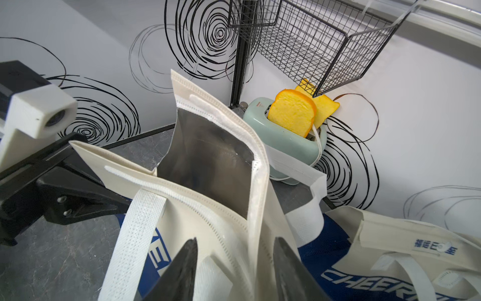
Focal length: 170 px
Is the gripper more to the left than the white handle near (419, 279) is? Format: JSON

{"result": true}

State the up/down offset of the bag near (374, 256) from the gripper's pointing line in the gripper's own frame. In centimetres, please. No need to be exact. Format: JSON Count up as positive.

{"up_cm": -11}

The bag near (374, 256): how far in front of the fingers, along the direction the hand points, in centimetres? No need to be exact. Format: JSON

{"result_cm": 7}

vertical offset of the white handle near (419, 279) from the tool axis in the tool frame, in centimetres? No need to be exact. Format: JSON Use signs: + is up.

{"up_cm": -11}

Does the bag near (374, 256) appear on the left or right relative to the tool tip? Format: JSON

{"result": "right"}

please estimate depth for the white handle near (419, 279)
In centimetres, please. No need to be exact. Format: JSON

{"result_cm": 18}

